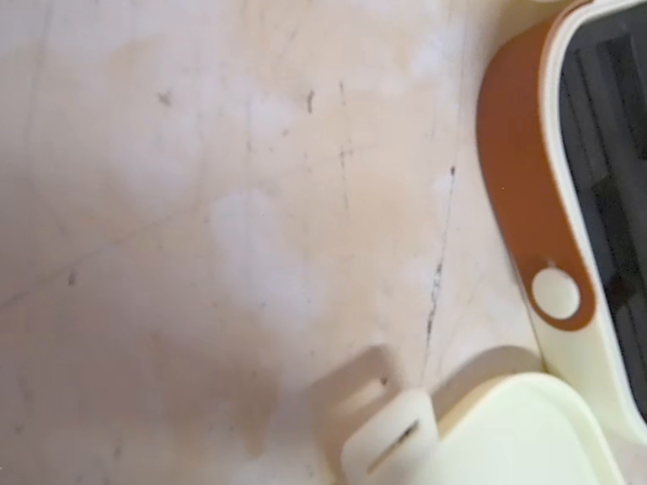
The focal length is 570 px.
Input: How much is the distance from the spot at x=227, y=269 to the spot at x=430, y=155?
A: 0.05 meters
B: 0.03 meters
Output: A
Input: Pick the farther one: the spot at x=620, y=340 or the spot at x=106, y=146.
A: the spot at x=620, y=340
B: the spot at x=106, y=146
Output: A
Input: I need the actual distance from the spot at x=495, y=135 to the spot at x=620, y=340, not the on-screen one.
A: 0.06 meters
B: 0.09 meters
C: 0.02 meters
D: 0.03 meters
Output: A
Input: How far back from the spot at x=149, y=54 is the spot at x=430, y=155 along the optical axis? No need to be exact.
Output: 0.03 meters
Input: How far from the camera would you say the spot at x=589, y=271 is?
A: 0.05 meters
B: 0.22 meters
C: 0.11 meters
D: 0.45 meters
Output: C
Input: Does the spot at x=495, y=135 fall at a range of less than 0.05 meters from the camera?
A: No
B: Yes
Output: A
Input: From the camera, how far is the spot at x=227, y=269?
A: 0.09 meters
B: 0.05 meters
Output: A
